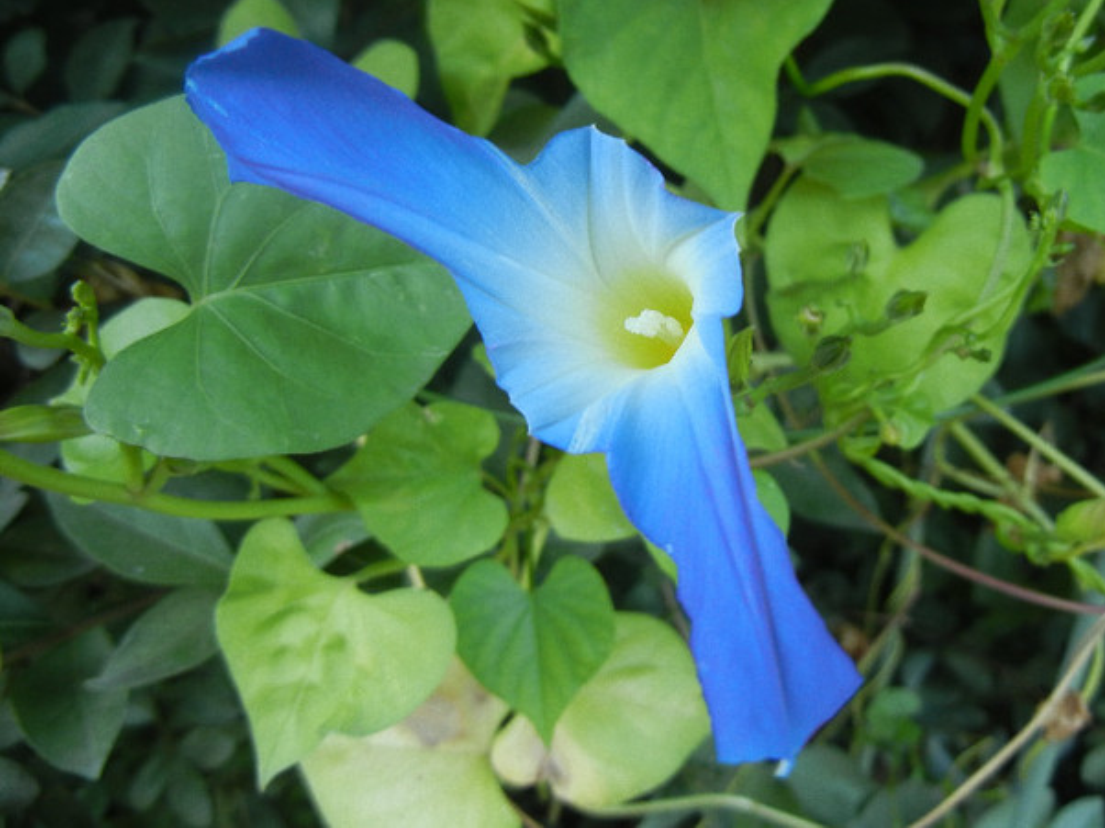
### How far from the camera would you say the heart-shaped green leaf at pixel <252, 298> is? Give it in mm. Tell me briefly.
That's 154 mm.

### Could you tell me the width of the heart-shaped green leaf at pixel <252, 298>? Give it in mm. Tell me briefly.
That'd be about 39 mm.

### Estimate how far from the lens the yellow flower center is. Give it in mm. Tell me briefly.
The camera is 137 mm from the yellow flower center.

